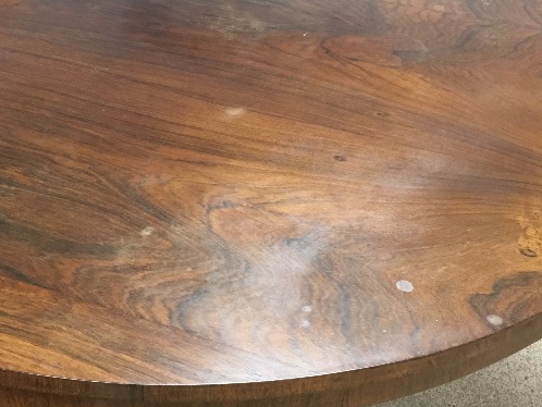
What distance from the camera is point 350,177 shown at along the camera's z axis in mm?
855

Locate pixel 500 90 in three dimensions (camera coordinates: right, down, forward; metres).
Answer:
(0.25, -0.12, 0.99)

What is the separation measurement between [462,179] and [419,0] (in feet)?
1.29

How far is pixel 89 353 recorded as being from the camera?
67cm

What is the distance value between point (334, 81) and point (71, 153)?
317mm

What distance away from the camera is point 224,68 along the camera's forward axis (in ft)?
3.34

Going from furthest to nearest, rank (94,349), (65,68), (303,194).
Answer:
(65,68) → (303,194) → (94,349)

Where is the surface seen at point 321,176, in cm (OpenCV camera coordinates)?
(5, -3, 85)

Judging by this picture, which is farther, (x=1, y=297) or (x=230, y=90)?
(x=230, y=90)

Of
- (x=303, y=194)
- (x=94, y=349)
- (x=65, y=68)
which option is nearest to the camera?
(x=94, y=349)

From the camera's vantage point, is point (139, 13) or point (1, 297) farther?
point (139, 13)

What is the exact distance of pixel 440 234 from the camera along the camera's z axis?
79 centimetres

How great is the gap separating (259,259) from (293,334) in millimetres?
86

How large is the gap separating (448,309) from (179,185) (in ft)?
0.89

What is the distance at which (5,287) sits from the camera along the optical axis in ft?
2.34

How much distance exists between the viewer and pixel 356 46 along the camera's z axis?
42.1 inches

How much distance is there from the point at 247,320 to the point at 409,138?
0.30 m

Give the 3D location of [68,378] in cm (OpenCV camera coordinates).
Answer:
(-15, 13, 65)

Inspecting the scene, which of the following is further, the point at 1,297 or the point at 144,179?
the point at 144,179

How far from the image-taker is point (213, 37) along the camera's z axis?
42.4 inches

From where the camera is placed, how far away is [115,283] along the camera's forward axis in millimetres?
726

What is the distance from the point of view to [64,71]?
3.27 feet

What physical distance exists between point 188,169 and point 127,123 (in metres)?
0.11
